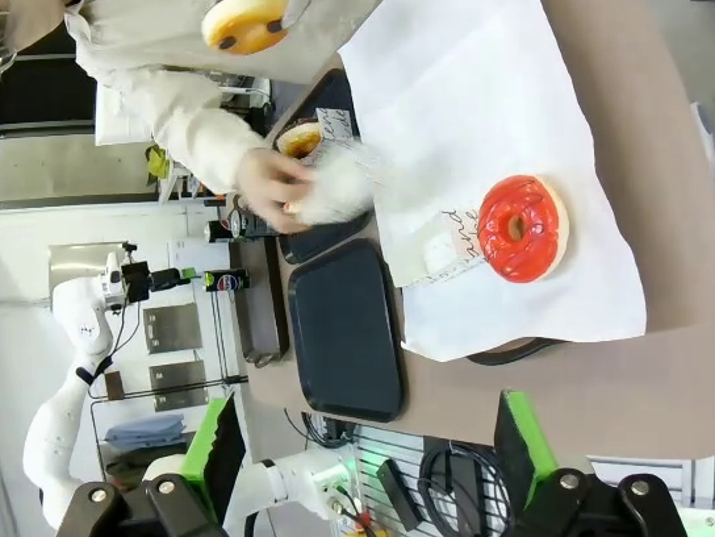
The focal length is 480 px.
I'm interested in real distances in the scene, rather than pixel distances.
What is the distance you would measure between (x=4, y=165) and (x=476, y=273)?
5.379m

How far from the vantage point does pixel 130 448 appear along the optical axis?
4.098 meters

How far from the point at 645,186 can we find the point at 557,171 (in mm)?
76

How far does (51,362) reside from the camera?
12.737 feet

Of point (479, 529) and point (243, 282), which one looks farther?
point (243, 282)

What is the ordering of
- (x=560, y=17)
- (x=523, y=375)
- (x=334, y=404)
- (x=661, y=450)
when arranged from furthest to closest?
(x=334, y=404) > (x=523, y=375) > (x=560, y=17) > (x=661, y=450)

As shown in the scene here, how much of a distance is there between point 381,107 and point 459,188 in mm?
174

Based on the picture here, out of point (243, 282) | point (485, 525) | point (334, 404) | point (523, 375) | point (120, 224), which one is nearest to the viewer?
point (523, 375)

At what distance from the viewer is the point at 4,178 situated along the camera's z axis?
4.001 meters

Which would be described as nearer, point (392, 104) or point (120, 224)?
point (392, 104)

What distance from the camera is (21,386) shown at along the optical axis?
3679 millimetres

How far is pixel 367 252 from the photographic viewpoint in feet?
2.232

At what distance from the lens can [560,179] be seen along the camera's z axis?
1.187 feet

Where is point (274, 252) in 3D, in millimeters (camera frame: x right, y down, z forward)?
(-178, -35, 1002)

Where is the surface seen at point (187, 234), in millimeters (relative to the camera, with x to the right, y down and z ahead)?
(-1768, -350, 4729)

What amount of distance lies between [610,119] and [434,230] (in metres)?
0.216

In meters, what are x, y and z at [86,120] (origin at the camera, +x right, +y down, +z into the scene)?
(-2.880, -1.578, 4.323)

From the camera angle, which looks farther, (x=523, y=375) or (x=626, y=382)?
(x=523, y=375)

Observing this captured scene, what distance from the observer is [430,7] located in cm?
47.4

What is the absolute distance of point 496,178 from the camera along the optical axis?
0.426 m

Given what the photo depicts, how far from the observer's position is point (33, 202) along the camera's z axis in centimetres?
410.2

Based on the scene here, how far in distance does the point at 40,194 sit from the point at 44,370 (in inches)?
71.59

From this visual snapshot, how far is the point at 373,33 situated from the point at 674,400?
0.535m
